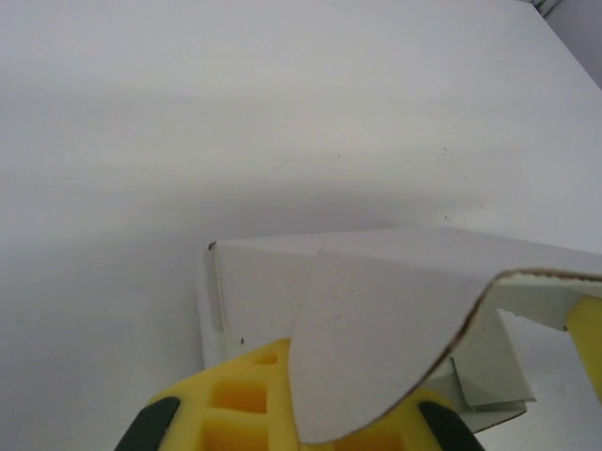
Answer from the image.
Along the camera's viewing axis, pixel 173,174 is 22.4 centimetres out.
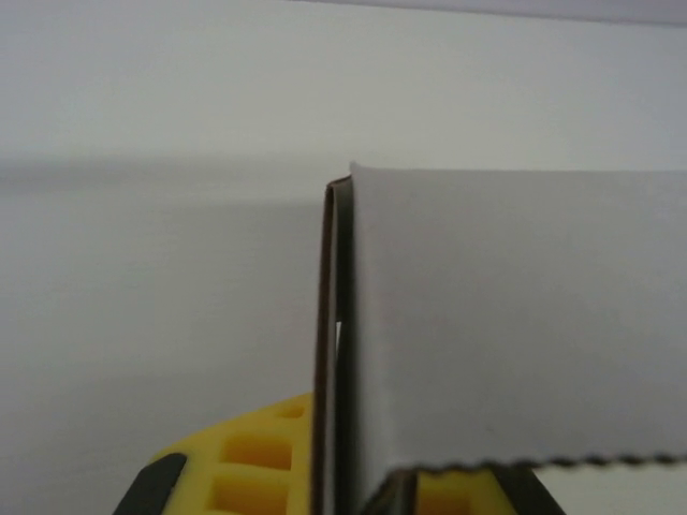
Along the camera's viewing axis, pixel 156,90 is 20.9 centimetres out.
